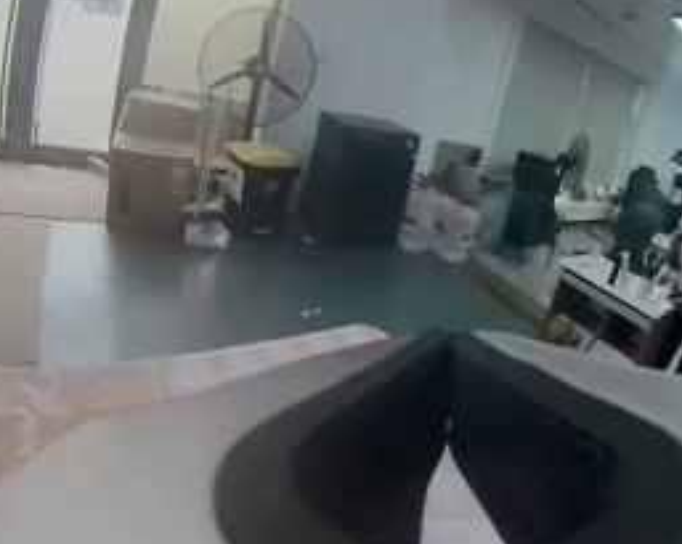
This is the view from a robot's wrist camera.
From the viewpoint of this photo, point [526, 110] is 3.793 m away.
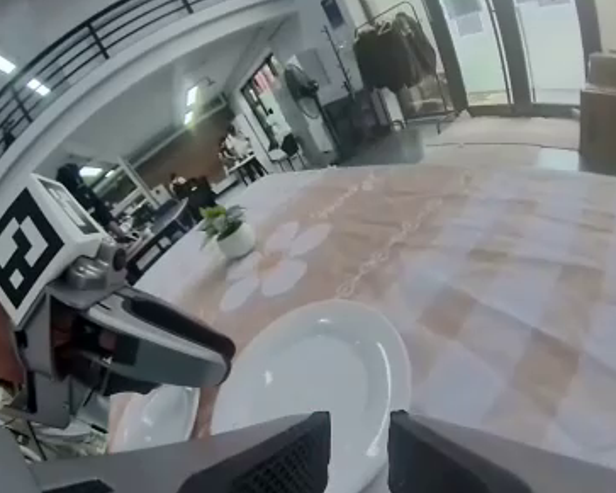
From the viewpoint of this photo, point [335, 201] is 0.408 m away.
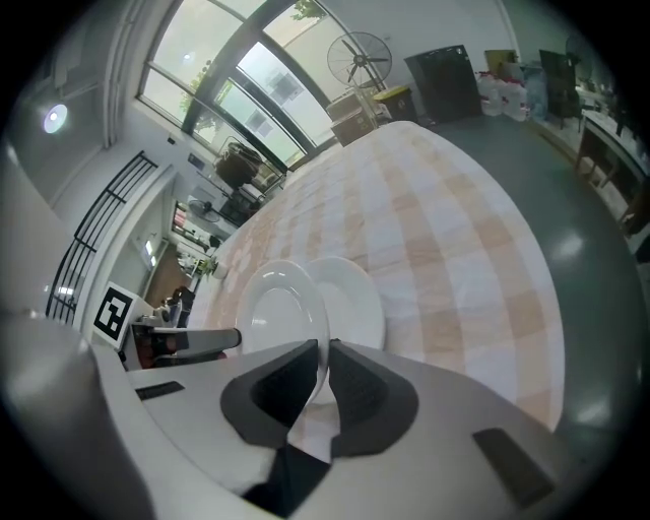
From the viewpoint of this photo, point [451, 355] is 0.080 m away.
